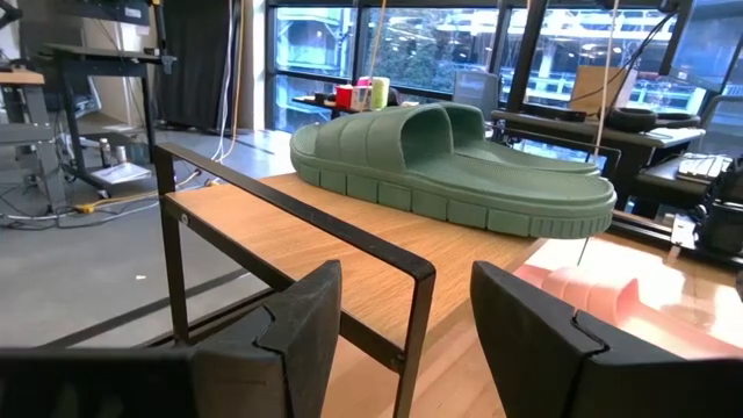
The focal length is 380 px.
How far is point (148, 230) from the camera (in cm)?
228.1
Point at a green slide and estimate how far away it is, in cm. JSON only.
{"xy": [377, 156], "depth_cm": 23.2}
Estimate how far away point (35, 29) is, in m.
2.709
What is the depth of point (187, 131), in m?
4.455
